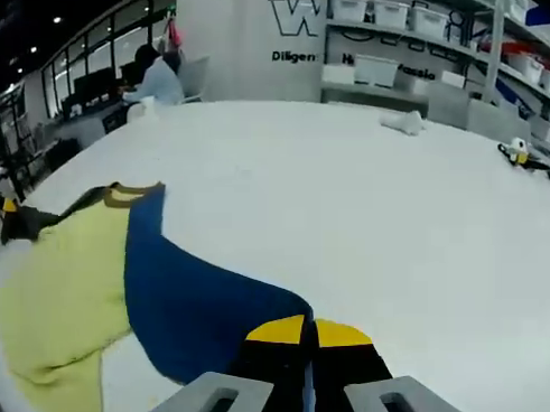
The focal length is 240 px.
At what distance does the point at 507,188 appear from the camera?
0.357 meters

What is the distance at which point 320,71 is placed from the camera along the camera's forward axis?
5.484 feet

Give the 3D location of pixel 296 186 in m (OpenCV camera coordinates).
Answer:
(0.033, -0.031, 0.371)

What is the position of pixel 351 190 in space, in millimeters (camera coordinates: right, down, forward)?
(118, -24, 356)

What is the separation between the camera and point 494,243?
0.236 metres

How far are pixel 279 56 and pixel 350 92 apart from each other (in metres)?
0.849

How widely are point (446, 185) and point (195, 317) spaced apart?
1.499 ft

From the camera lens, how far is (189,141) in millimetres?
561

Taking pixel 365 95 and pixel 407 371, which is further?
pixel 365 95

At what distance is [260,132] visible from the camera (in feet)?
1.901

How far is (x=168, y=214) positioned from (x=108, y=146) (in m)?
0.545

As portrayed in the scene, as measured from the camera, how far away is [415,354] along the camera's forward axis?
5.90 inches

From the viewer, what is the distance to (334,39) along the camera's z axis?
1919 millimetres

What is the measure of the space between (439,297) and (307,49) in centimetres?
253.9

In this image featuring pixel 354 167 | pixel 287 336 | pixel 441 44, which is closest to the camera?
pixel 287 336

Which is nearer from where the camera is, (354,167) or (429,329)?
(429,329)

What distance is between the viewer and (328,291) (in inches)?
8.53

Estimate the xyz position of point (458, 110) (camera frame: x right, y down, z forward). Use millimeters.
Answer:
(1431, -788, 1357)

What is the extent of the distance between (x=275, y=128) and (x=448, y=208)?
1.514 feet

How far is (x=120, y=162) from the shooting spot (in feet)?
1.642

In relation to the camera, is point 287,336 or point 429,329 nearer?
point 287,336

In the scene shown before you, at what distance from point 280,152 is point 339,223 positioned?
235 mm

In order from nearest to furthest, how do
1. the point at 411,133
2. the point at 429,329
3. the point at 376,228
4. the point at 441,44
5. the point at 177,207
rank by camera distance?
1. the point at 429,329
2. the point at 376,228
3. the point at 177,207
4. the point at 411,133
5. the point at 441,44
